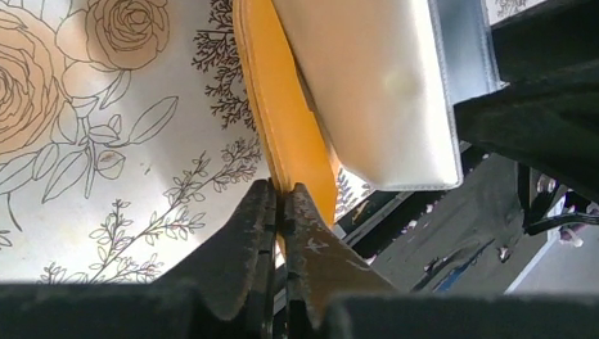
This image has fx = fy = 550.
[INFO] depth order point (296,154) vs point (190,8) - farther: point (190,8)
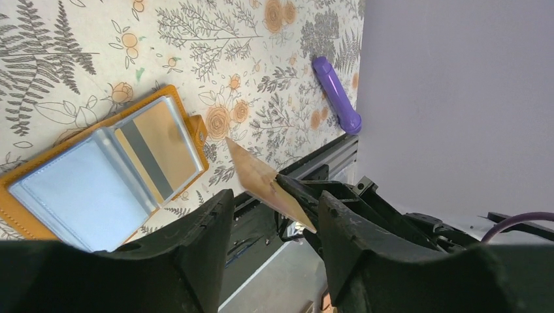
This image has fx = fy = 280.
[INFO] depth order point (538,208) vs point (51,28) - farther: point (538,208)
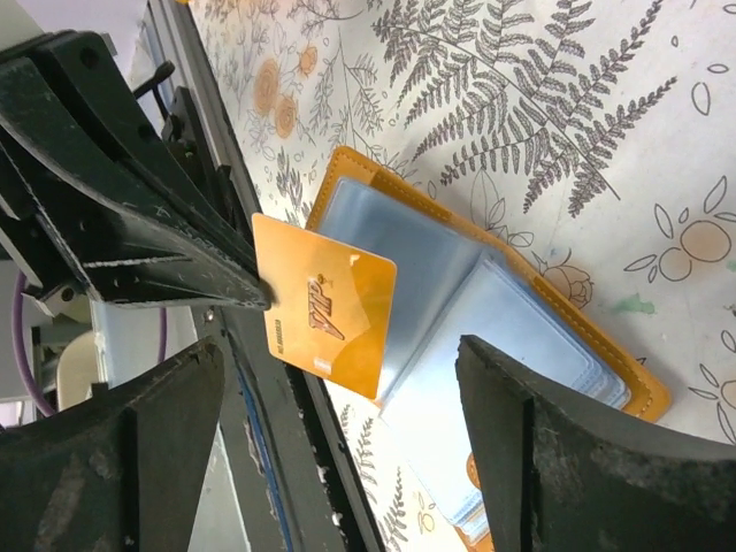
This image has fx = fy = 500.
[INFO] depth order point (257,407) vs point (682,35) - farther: point (257,407)
